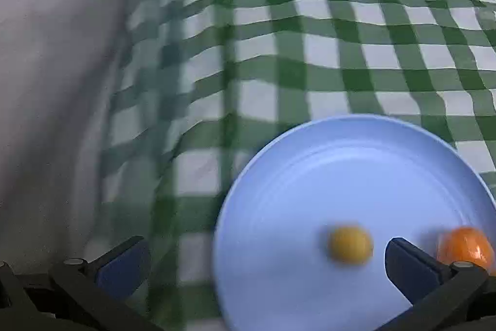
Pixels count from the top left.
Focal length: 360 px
Tell me the distance between the yellow-brown round fruit at <349, 244> and the blue plate at <378, 173>. Measure in centimeters. A rough figure will do. Just the number.
Answer: 7
Give your best guess for how wide the yellow-brown round fruit at <349, 244> is. Measure in centimeters. A rough figure will do. Just the number.
Answer: 3
How much distance separates the camera from the blue plate in centimeters? A rough figure will do. Just the number.
Answer: 26
I'd like the distance from the camera to the yellow-brown round fruit at <349, 244>. Measure in centimeters. A rough figure will do. Just the number.
Answer: 21
